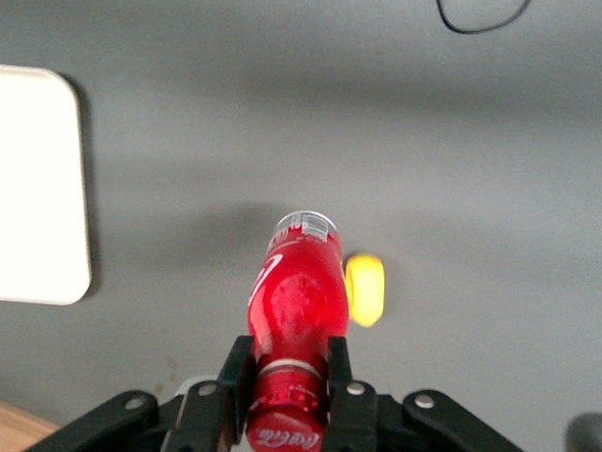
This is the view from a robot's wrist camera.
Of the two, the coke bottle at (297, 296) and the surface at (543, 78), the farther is the surface at (543, 78).
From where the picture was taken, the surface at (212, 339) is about 50 cm away.
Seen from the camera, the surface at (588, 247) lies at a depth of 46 cm.
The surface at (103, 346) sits 51 cm from the camera.
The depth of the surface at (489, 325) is 49 cm.
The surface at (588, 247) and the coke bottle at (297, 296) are 45 cm apart.
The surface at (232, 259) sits 47 cm from the camera.
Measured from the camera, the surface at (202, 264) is 47 cm away.
